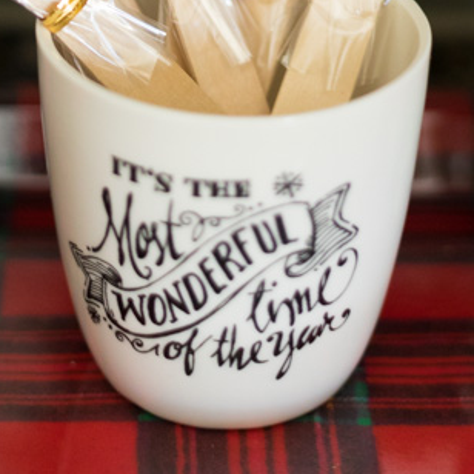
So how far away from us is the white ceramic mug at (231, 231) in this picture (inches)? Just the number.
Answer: 14.5
